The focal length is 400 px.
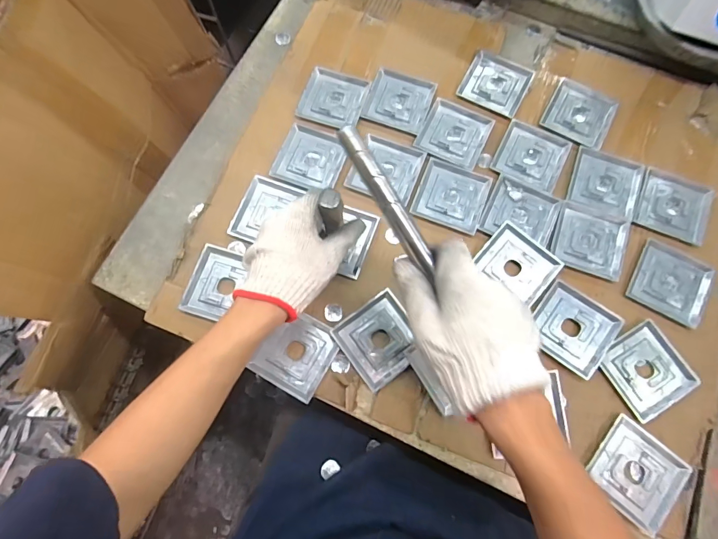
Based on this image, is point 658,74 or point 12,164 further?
point 658,74

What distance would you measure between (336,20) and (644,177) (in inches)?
20.14

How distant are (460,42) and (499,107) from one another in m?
0.128

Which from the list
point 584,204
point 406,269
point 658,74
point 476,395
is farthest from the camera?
point 658,74

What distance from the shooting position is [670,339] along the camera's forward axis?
497mm

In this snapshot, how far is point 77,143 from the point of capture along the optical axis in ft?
1.837

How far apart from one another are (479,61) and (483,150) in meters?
0.154

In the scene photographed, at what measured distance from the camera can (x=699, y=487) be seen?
443 millimetres

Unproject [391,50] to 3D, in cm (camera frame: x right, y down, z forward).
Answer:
(5.0, -33.7, 61.4)

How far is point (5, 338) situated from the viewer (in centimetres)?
87.3

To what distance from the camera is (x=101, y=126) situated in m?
0.606

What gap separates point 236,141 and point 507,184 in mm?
385

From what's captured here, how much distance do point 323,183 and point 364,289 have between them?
15.7cm

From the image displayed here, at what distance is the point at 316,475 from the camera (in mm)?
477

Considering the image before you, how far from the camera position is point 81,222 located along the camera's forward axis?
59.1 centimetres

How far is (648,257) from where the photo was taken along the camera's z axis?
1.709 feet

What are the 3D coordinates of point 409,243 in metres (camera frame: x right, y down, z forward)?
(0.043, -0.022, 0.334)

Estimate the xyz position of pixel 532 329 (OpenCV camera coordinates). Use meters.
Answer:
(0.136, 0.047, 0.311)

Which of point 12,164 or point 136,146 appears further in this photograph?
point 136,146

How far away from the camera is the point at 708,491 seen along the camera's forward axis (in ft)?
1.457

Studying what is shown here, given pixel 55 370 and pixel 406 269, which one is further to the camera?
pixel 55 370

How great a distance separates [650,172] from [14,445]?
1.159 metres

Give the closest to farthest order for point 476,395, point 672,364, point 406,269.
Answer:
point 476,395 < point 406,269 < point 672,364
